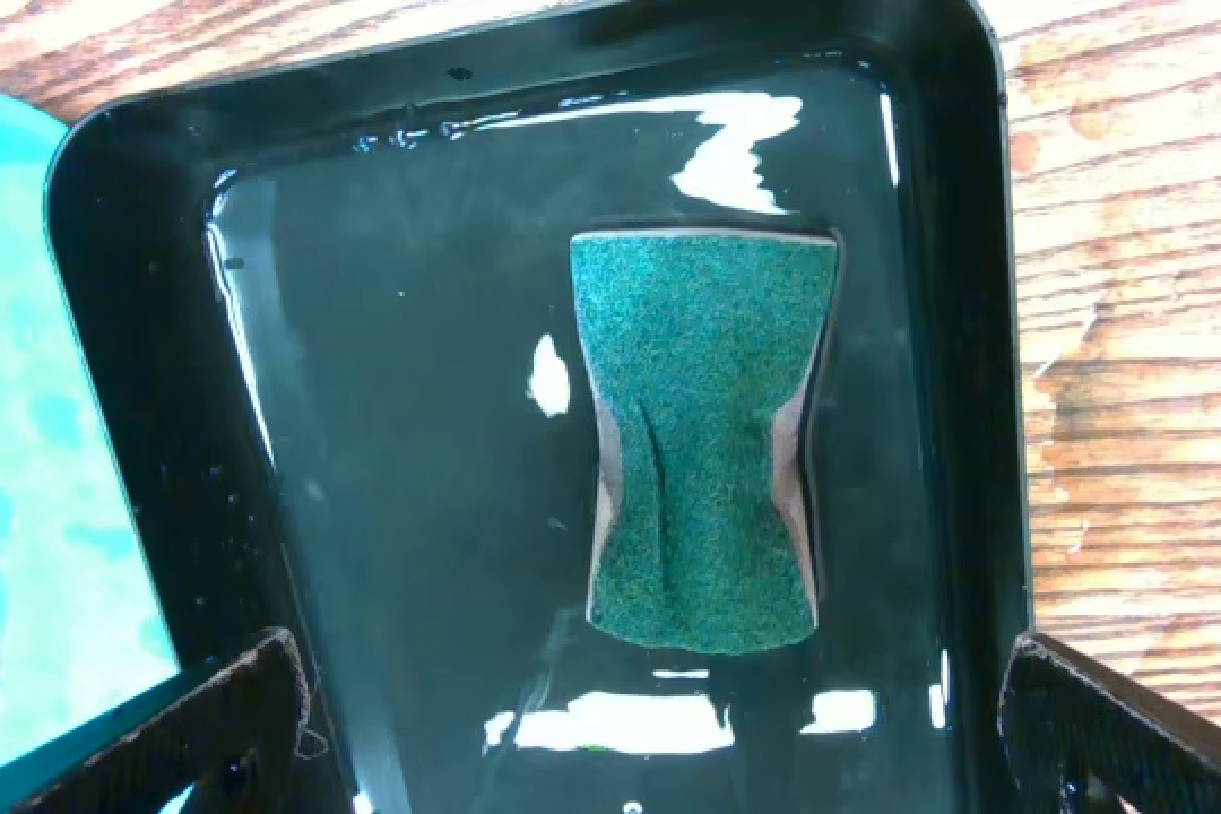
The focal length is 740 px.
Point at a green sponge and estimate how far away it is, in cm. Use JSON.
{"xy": [704, 301], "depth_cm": 15.0}
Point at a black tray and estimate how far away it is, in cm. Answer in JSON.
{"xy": [317, 215], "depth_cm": 18.2}
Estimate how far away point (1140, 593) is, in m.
0.18
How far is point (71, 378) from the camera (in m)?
0.20
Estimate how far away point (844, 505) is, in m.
0.18
